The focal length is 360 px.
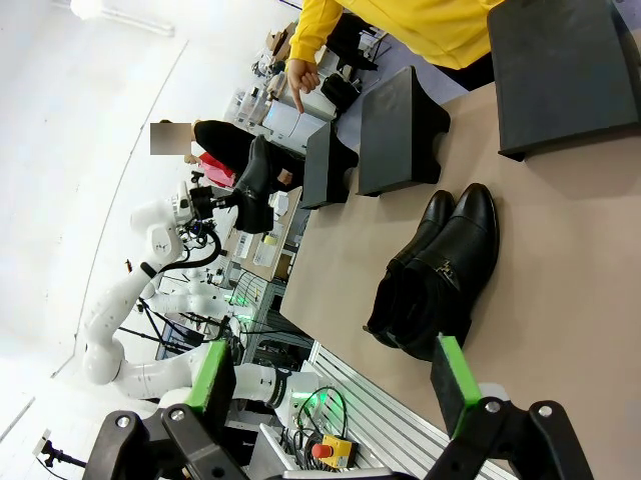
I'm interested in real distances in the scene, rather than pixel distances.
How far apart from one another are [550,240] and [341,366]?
76.4 cm

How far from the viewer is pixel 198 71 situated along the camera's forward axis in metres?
4.595

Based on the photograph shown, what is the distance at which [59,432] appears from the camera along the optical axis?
104.21 inches

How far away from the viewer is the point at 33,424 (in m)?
2.498

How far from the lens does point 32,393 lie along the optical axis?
118.79 inches

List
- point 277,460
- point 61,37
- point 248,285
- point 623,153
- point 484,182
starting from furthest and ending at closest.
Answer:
point 61,37
point 248,285
point 277,460
point 484,182
point 623,153

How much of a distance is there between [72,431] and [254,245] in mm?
2856

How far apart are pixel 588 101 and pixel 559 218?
0.496ft

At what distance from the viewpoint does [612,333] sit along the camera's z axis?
10.87 inches

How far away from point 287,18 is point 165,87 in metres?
2.169

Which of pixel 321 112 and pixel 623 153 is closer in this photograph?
pixel 623 153

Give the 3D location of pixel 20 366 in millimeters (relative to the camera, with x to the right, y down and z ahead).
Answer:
(-3993, 1586, 3419)

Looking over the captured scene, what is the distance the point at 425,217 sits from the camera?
58.0 cm

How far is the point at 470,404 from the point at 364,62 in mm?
3876

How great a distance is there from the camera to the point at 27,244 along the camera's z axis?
12.405 feet

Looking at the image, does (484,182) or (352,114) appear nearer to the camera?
(484,182)

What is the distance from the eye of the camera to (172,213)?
905mm

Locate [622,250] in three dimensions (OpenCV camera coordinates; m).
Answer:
(0.319, 0.004, 0.290)

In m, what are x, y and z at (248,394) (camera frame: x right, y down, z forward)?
(-0.217, 0.441, 1.011)

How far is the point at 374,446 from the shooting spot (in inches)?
29.90

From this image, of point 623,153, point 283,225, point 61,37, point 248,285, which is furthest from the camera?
point 61,37

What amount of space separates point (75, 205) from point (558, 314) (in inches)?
205.47
